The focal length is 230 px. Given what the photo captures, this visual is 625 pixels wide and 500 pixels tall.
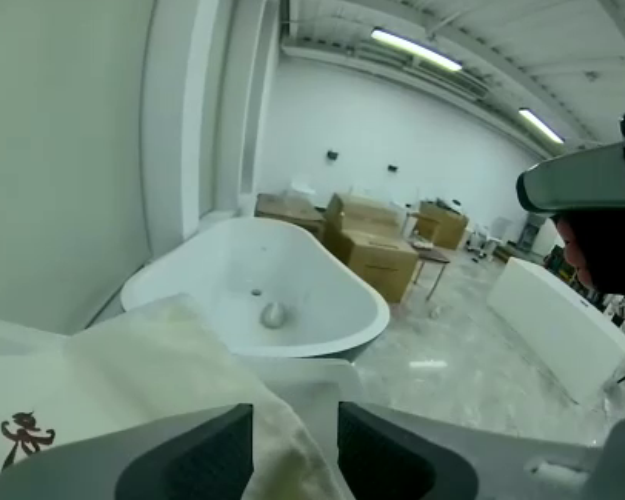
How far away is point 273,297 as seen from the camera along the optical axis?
1390 mm

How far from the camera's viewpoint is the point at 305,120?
3.882 m

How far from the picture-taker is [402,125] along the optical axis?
403.8 centimetres

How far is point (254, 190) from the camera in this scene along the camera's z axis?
285.5 centimetres

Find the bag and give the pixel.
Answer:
(57,382)

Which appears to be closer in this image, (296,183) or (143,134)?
(143,134)

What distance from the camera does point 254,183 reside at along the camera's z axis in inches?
110.79

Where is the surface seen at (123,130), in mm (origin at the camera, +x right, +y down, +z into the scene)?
(-634, -439, 637)

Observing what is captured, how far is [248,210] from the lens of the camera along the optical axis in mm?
2164

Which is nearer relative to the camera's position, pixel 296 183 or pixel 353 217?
pixel 353 217

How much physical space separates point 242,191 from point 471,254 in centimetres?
420.1

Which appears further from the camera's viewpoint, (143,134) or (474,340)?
(474,340)

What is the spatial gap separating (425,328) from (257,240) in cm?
143.8

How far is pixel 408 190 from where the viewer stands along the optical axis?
449.1 cm

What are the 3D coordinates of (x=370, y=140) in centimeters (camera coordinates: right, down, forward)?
(104.7, -201.2, 411.0)

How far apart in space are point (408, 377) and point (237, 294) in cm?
115.2

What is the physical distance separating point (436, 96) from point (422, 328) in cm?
422.2

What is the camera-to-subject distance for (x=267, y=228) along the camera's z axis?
1.501 meters
